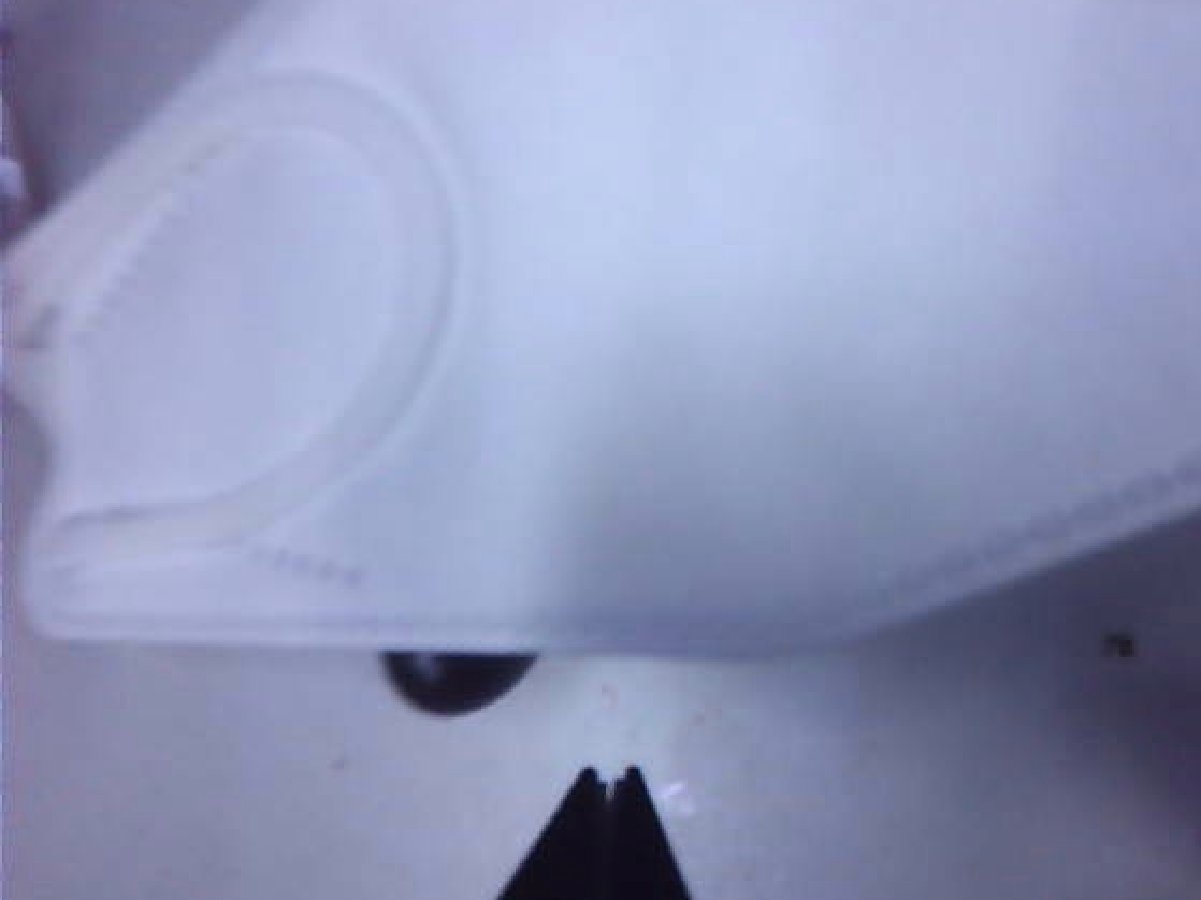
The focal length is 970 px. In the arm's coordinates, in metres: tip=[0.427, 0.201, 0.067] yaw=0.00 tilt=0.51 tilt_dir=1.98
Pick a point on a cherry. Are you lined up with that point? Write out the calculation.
Cherry: pixel (456, 677)
Where the gripper would land: (683, 668)
Gap right in the picture ≈ -0.022 m
Gap up in the picture ≈ 0.004 m
Picture right, in the arm's axes = (cos(yaw), sin(yaw)) = (cos(0.00), sin(0.00)) = (1.000, 0.000)
Picture up, in the arm's axes = (-sin(yaw), cos(yaw)) = (0.000, 1.000)
Move = gap right · picture right + gap up · picture up = -0.022 · (1.000, 0.000) + 0.004 · (0.000, 1.000) = (-0.022, 0.004) m
New position = tip + move = (0.427, 0.201) + (-0.022, 0.004) = (0.405, 0.205) m
Length of the move = √((-0.022)² + 0.004²) = 0.022 m
Lined up (within 0.02 m)? 0.022 ≥ 0.02, so no
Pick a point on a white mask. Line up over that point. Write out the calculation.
White mask: pixel (710, 295)
Where the gripper would land: (683, 668)
Gap right in the picture ≈ 0.003 m
Gap up in the picture ≈ 0.048 m
Picture right, in the arm's axes = (cos(yaw), sin(yaw)) = (cos(0.00), sin(0.00)) = (1.000, 0.000)
Picture up, in the arm's axes = (-sin(yaw), cos(yaw)) = (0.000, 1.000)
Move = gap right · picture right + gap up · picture up = 0.003 · (1.000, 0.000) + 0.048 · (0.000, 1.000) = (0.003, 0.048) m
New position = tip + move = (0.427, 0.201) + (0.003, 0.048) = (0.430, 0.249) m
Length of the move = √(0.003² + 0.048²) = 0.048 m
Lined up already (within 0.02 m)? 0.048 ≥ 0.02, so no
